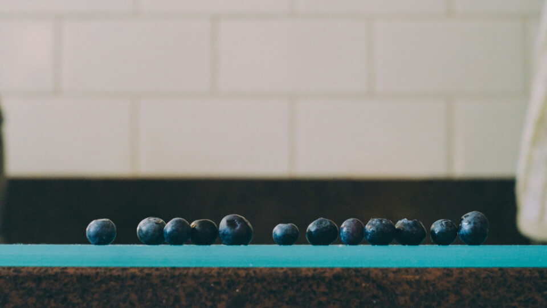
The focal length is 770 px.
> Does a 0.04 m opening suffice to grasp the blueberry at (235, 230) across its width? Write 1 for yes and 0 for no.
1
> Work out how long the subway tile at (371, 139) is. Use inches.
about 5.6 in
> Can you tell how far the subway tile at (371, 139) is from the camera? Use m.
about 0.729 m
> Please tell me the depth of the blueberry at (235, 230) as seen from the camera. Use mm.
about 417 mm
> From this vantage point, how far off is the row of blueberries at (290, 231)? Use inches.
about 17.0 in
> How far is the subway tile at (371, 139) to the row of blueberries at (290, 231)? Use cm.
about 31.5 cm
